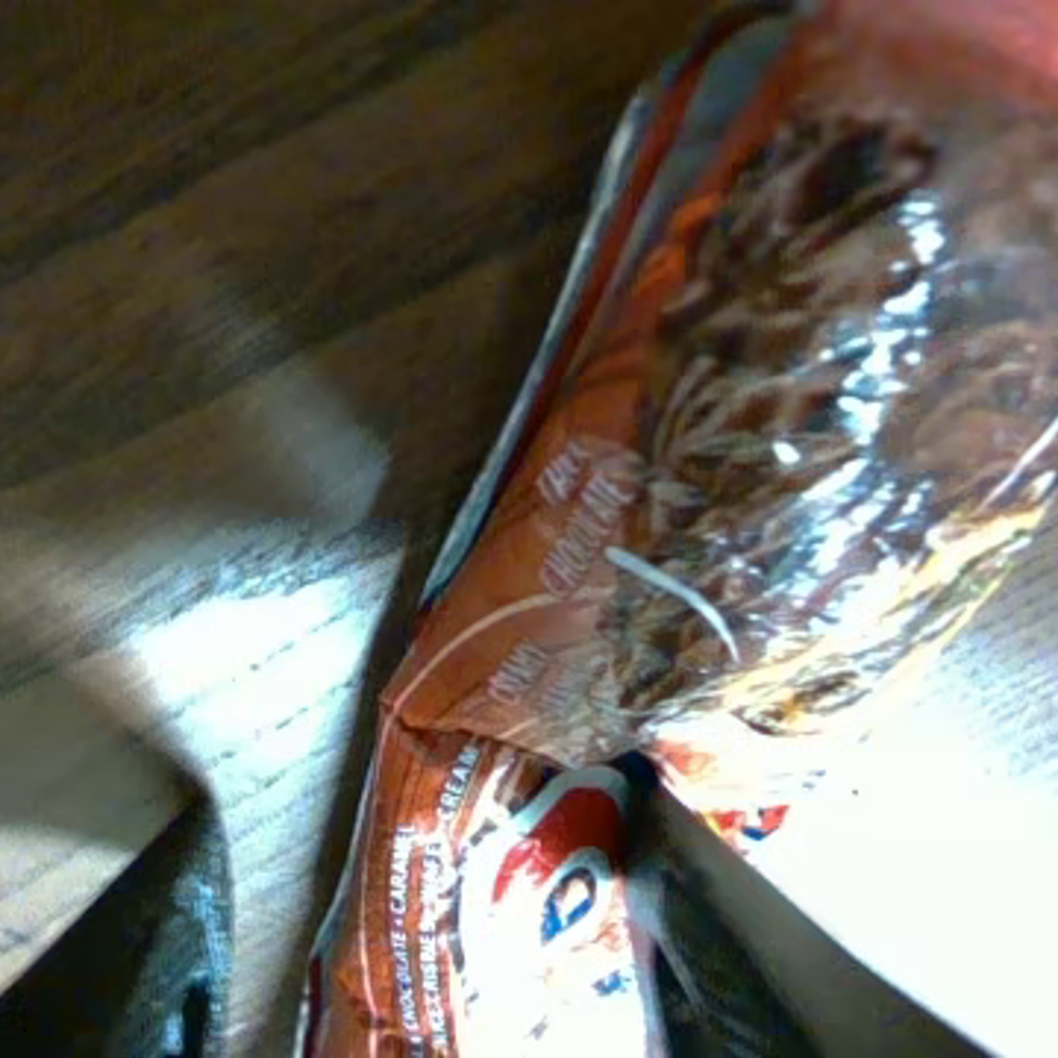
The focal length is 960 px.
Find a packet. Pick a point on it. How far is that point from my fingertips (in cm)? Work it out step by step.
Where the fingertips would meet: pixel (391, 875), depth ≈ 9.5 cm
Packet: pixel (921, 180), depth ≈ 5.6 cm
Forward = object depth - fingertip depth = 5.6 - 9.5 = -3.9 cm
Right of the fingertips ≈ 3.1 cm
Down from the fingertips ≈ -5.5 cm
Total distance = √(forward² + right² + down²) = √((-3.9)² + 3.1² + (-5.5)²) = 7.4 cm
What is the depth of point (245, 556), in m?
0.079
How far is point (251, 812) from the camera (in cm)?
9.8
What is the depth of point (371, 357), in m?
0.071
